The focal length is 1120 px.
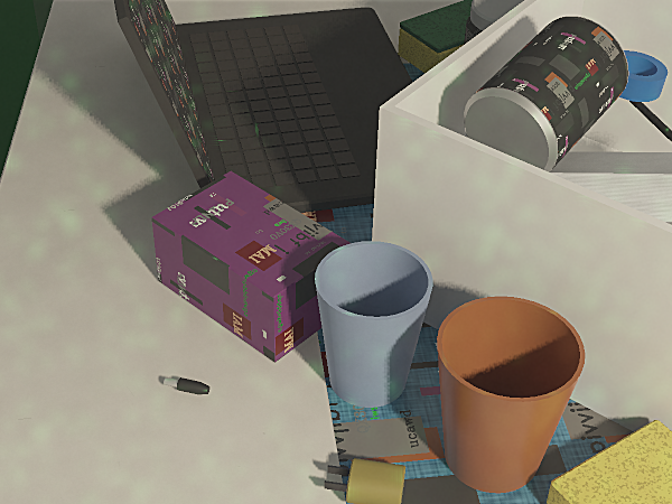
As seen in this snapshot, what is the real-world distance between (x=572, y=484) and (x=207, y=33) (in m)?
0.637

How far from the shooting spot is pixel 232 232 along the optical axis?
81.6cm

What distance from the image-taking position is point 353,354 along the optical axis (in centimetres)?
73.6

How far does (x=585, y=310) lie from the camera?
2.410 feet

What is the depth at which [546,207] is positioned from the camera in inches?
27.94

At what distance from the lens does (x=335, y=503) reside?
0.715 m

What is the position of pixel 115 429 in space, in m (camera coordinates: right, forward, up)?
(-0.148, 0.757, -0.119)

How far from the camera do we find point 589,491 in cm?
68.9

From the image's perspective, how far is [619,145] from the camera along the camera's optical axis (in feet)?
3.311

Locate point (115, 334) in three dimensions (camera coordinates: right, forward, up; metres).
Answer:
(-0.161, 0.826, -0.060)

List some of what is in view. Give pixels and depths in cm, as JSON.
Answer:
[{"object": "cup", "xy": [366, 342], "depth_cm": 72.3}, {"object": "laptop", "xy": [269, 94], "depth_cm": 105.1}, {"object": "can", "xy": [549, 92], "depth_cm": 74.4}, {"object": "box", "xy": [244, 262], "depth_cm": 79.1}]

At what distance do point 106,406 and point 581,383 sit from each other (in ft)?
1.072

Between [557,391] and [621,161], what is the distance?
20.9 cm

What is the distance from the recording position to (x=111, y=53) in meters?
1.126

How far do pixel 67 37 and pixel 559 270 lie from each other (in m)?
0.634
